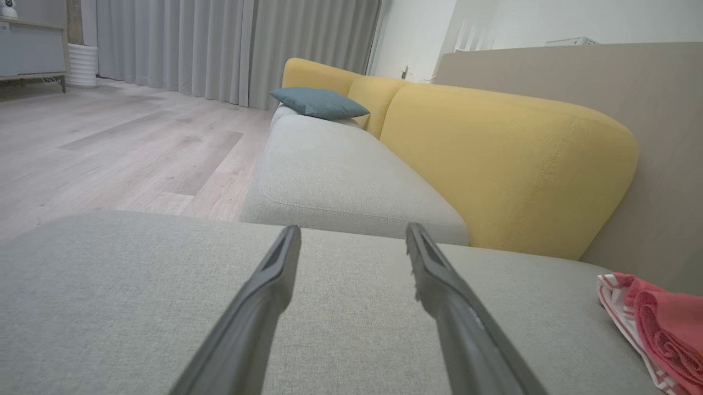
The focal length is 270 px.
Operator: Quick one: depth of the surface at (369, 146)?
Robot: 114.7 cm
Operator: camera to the blue pillow seen at (318, 103) distance pls
Robot: 156.4 cm
Operator: What's the distance from my viewpoint to the yellow backrest seen at (494, 165)?
Robot: 70.3 cm
Operator: Tell me how far into the scene the surface at (426, 326) sits, measured from the camera.
Robot: 27.5 cm
Operator: distance camera the surface at (188, 119)
Robot: 221.2 cm
